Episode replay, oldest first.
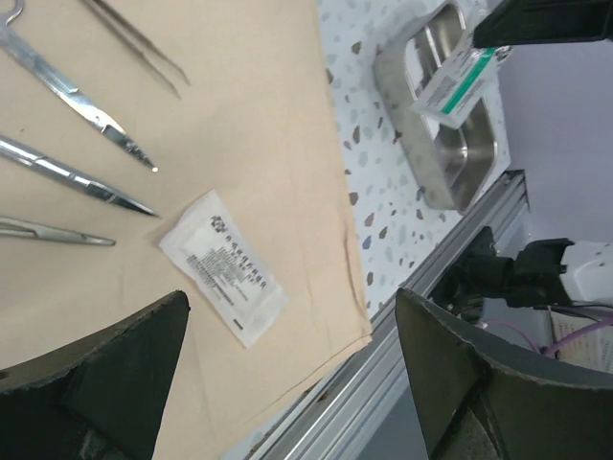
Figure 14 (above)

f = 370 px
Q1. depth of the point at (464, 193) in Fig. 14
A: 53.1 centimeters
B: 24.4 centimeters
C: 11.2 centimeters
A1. A

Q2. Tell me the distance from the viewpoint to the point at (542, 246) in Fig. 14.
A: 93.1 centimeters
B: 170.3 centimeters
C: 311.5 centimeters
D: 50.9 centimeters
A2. D

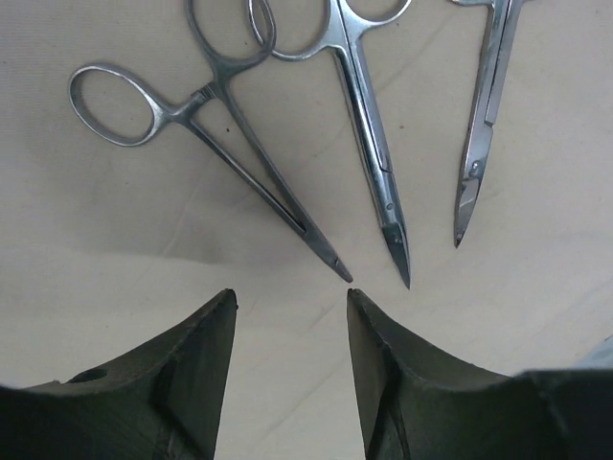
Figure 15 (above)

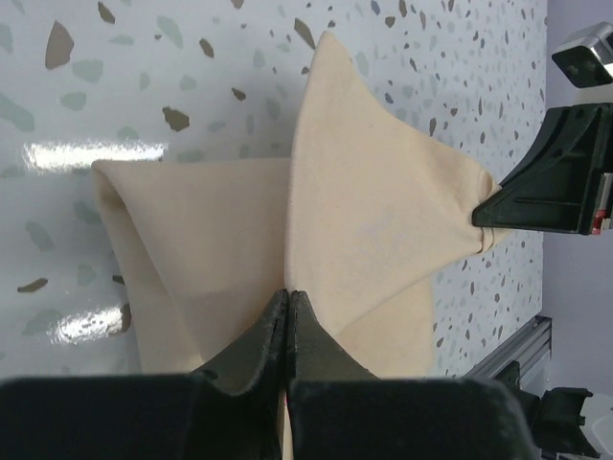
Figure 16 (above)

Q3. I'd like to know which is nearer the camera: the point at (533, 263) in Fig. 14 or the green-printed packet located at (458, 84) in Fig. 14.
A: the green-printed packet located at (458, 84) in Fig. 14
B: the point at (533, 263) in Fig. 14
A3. A

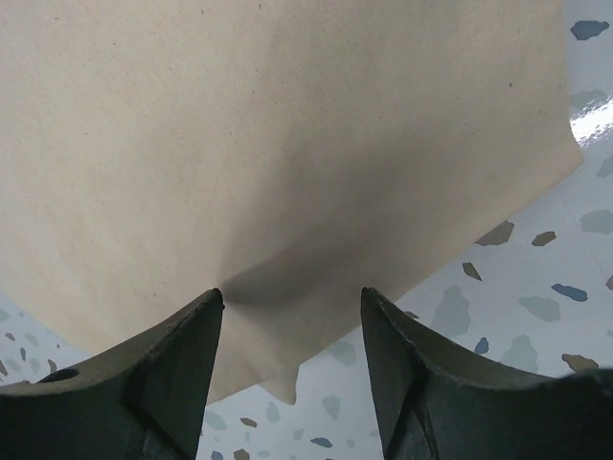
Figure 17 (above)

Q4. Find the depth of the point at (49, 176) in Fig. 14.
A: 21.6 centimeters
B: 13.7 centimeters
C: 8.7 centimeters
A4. A

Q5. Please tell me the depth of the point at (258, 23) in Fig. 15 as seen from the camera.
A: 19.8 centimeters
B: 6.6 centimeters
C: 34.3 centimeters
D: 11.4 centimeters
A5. D

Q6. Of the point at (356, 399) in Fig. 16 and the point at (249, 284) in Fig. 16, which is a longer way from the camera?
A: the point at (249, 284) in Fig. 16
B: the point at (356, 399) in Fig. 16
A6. A

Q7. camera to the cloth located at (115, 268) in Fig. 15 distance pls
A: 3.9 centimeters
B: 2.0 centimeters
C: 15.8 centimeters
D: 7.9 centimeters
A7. C

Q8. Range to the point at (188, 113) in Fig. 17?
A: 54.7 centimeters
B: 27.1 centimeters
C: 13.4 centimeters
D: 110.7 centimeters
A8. C

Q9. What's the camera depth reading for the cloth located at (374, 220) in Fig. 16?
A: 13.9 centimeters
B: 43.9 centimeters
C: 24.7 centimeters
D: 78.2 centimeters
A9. C

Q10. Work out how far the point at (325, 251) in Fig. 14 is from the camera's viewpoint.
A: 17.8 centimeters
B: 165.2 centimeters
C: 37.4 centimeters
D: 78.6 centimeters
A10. C

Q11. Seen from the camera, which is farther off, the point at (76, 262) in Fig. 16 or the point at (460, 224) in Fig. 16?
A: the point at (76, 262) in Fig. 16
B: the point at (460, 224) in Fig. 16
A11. B

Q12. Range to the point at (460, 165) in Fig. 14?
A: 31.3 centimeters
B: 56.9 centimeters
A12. B

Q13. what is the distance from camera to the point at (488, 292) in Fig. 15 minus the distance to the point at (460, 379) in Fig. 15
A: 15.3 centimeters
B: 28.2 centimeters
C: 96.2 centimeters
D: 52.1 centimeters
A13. A

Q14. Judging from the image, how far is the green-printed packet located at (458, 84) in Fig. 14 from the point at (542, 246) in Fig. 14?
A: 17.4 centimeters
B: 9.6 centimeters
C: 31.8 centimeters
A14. C

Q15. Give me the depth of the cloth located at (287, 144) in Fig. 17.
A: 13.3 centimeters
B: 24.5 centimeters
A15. A

